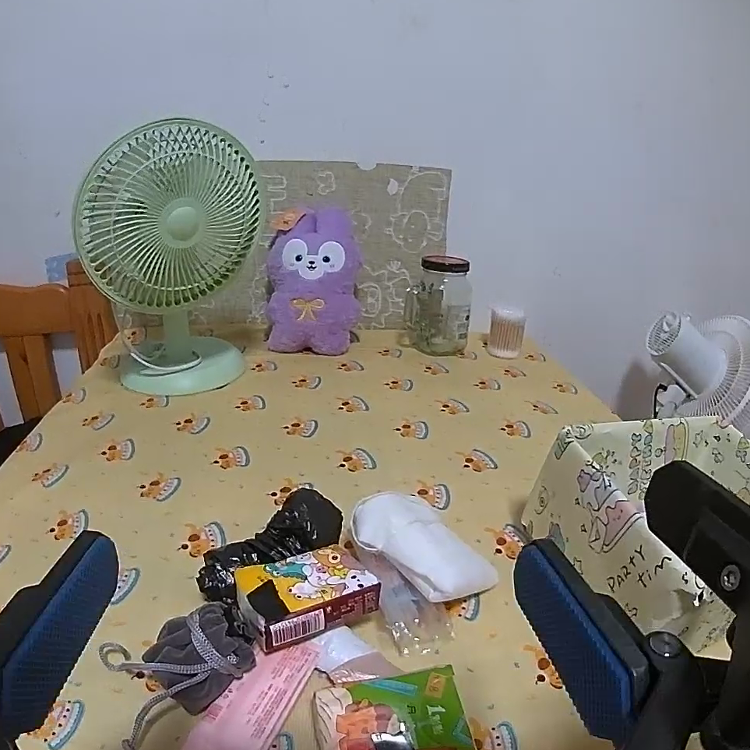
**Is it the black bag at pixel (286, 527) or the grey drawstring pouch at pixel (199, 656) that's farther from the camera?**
black bag

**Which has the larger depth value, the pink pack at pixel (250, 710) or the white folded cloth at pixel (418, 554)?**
white folded cloth

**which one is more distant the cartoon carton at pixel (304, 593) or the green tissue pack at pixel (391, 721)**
cartoon carton

